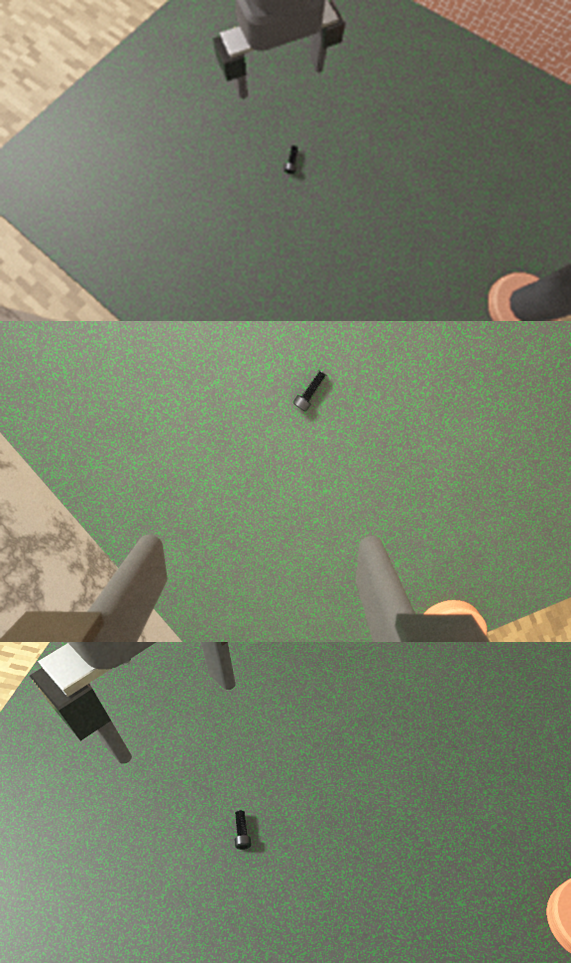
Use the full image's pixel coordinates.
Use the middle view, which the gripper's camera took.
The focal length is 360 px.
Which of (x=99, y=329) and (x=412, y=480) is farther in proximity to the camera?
(x=412, y=480)

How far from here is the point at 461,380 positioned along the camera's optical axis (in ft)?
1.303

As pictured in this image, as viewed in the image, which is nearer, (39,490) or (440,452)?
(440,452)

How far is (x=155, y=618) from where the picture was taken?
0.759m

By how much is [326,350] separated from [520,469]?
27.6cm

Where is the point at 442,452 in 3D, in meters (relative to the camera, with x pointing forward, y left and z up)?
(0.426, -0.188, 0.035)

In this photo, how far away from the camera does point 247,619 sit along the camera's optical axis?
0.509 metres

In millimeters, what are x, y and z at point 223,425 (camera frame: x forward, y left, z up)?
(414, 72, 65)

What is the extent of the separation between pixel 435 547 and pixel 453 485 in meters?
0.088

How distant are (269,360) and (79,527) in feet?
1.758

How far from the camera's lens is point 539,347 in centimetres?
38.6

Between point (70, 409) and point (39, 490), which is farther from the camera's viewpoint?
point (39, 490)

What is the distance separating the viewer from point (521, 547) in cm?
47.1

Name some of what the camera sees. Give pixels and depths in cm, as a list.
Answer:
- bolt [308, 394]: 38.8 cm

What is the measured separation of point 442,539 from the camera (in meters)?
0.466

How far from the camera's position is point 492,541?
1.533ft

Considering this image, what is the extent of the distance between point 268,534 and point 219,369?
0.691ft

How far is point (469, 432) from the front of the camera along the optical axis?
417 mm
